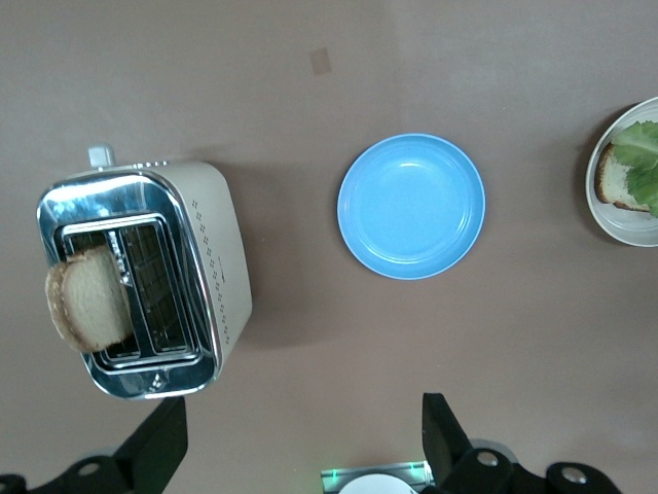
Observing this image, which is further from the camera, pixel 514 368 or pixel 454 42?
pixel 514 368

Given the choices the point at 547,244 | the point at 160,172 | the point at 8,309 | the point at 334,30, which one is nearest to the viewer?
the point at 160,172

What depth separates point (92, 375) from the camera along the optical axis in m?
0.433

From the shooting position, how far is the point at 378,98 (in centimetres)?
52.3

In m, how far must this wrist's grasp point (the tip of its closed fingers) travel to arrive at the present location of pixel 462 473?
0.079

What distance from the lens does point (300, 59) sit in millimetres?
512

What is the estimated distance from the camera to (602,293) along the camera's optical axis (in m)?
0.588

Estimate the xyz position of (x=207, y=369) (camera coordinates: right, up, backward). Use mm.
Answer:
(-136, -129, -430)

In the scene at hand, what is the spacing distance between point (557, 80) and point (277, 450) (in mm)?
700

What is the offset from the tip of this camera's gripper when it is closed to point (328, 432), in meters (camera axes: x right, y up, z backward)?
(0.004, -0.240, -0.498)

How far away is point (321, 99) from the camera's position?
525 millimetres

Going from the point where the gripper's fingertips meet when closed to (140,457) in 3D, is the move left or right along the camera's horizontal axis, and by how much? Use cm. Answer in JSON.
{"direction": "left", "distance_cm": 4.5}

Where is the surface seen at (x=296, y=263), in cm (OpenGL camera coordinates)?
(-5.2, -1.9, -58.5)

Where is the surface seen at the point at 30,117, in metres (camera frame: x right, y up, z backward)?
(-0.411, 0.182, -0.538)

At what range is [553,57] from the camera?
1.663 ft

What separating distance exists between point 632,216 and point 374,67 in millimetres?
412

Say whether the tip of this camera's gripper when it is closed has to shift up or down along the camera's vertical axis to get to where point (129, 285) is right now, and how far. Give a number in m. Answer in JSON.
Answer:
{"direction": "up", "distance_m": 0.027}

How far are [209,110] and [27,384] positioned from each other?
0.539m

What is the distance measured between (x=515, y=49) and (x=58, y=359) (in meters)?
0.811

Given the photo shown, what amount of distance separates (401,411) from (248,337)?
27.7 cm

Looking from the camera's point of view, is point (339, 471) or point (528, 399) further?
point (339, 471)

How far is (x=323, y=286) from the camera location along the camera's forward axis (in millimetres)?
594

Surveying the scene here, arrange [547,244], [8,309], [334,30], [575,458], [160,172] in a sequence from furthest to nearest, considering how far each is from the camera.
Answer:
[575,458] > [8,309] > [547,244] > [334,30] > [160,172]

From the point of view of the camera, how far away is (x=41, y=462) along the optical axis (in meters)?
0.688

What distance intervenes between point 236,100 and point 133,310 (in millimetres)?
297

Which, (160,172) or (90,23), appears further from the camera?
(90,23)

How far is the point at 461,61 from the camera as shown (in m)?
0.510
